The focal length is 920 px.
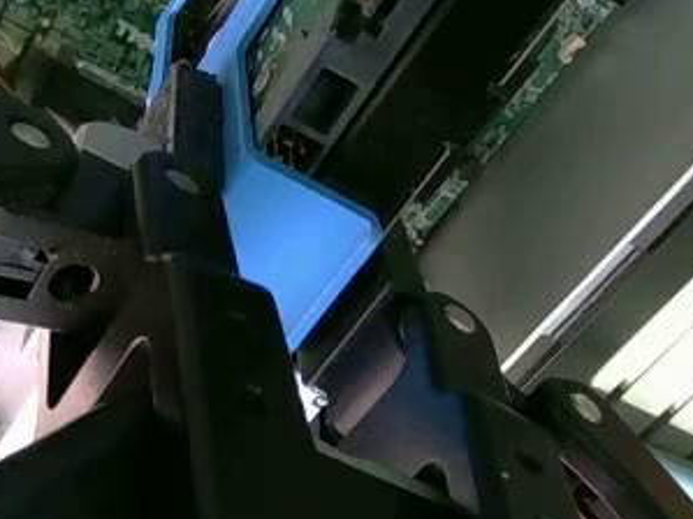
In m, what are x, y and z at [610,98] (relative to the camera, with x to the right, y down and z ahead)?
(0.109, -0.068, 0.402)

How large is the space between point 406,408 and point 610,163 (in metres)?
0.272

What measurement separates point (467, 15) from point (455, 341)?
4.5cm

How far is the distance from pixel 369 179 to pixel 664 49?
0.925ft

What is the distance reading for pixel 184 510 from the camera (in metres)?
0.071

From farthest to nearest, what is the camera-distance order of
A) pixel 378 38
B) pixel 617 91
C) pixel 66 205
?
pixel 617 91, pixel 378 38, pixel 66 205

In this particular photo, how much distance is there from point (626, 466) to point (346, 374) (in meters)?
0.037

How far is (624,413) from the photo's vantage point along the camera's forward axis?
0.604 metres

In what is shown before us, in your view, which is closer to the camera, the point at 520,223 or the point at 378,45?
the point at 378,45

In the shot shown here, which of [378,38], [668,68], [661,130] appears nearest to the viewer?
[378,38]

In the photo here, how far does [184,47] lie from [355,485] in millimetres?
139

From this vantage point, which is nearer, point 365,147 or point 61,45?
point 365,147

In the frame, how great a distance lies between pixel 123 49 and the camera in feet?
1.382

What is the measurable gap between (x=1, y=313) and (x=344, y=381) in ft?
0.164

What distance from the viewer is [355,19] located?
0.130m

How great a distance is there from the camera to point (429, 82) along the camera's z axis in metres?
0.133

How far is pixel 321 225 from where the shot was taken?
0.132 m

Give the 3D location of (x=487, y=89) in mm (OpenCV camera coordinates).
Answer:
(20, -24, 135)

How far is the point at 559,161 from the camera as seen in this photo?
0.414 metres

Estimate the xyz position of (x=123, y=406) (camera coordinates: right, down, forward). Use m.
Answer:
(-0.020, 0.014, 0.083)

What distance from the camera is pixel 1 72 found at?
37.9 cm

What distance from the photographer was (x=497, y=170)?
47.1 cm
